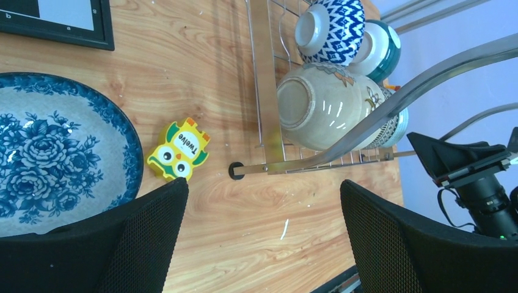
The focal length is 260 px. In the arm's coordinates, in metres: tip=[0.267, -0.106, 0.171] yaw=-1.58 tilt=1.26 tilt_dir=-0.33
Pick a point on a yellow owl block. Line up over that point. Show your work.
Yellow owl block: at (178, 155)
Spot straight below the gripper: (148, 194)
Error right in the picture ≈ 0.018 m
Error up in the picture ≈ 0.040 m
Picture right, in the arm's axes = (cos(yaw), sin(yaw)) = (cos(-1.58), sin(-1.58)) = (-0.009, -1.000)
Picture up, in the arm's axes = (-sin(yaw), cos(yaw)) = (1.000, -0.009)
Move = error right * picture right + error up * picture up = 0.018 * (-0.009, -1.000) + 0.040 * (1.000, -0.009) = (0.040, -0.018) m
Target = tip + move = (0.267, -0.106) + (0.040, -0.018) = (0.307, -0.124) m
Distance to move = sqrt(0.040^2 + (-0.018)^2) = 0.044 m
Lined up before moving (within 0.02 m)? 0.044 >= 0.02, so no
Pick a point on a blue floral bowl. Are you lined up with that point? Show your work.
Blue floral bowl: at (72, 159)
Spot straight below the gripper: (148, 194)
Error right in the picture ≈ -0.071 m
Error up in the picture ≈ 0.022 m
Picture right, in the arm's axes = (cos(yaw), sin(yaw)) = (cos(-1.58), sin(-1.58)) = (-0.009, -1.000)
Picture up, in the arm's axes = (-sin(yaw), cos(yaw)) = (1.000, -0.009)
Move = error right * picture right + error up * picture up = -0.071 * (-0.009, -1.000) + 0.022 * (1.000, -0.009) = (0.023, 0.071) m
Target = tip + move = (0.267, -0.106) + (0.023, 0.071) = (0.290, -0.035) m
Distance to move = sqrt(0.023^2 + 0.071^2) = 0.075 m
Lined up (within 0.02 m)? 0.075 >= 0.02, so no
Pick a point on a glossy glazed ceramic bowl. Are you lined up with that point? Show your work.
Glossy glazed ceramic bowl: at (324, 100)
Spot straight below the gripper: (148, 194)
Error right in the picture ≈ 0.124 m
Error up in the picture ≈ 0.104 m
Picture right, in the arm's axes = (cos(yaw), sin(yaw)) = (cos(-1.58), sin(-1.58)) = (-0.009, -1.000)
Picture up, in the arm's axes = (-sin(yaw), cos(yaw)) = (1.000, -0.009)
Move = error right * picture right + error up * picture up = 0.124 * (-0.009, -1.000) + 0.104 * (1.000, -0.009) = (0.103, -0.125) m
Target = tip + move = (0.267, -0.106) + (0.103, -0.125) = (0.370, -0.231) m
Distance to move = sqrt(0.103^2 + (-0.125)^2) = 0.162 m
Lined up (within 0.02 m)? 0.162 >= 0.02, so no
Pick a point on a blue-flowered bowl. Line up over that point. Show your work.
Blue-flowered bowl: at (330, 27)
Spot straight below the gripper: (148, 194)
Error right in the picture ≈ 0.162 m
Error up in the picture ≈ 0.225 m
Picture right, in the arm's axes = (cos(yaw), sin(yaw)) = (cos(-1.58), sin(-1.58)) = (-0.009, -1.000)
Picture up, in the arm's axes = (-sin(yaw), cos(yaw)) = (1.000, -0.009)
Move = error right * picture right + error up * picture up = 0.162 * (-0.009, -1.000) + 0.225 * (1.000, -0.009) = (0.224, -0.164) m
Target = tip + move = (0.267, -0.106) + (0.224, -0.164) = (0.491, -0.270) m
Distance to move = sqrt(0.224^2 + (-0.164)^2) = 0.278 m
Lined up before moving (within 0.02 m)? 0.278 >= 0.02, so no
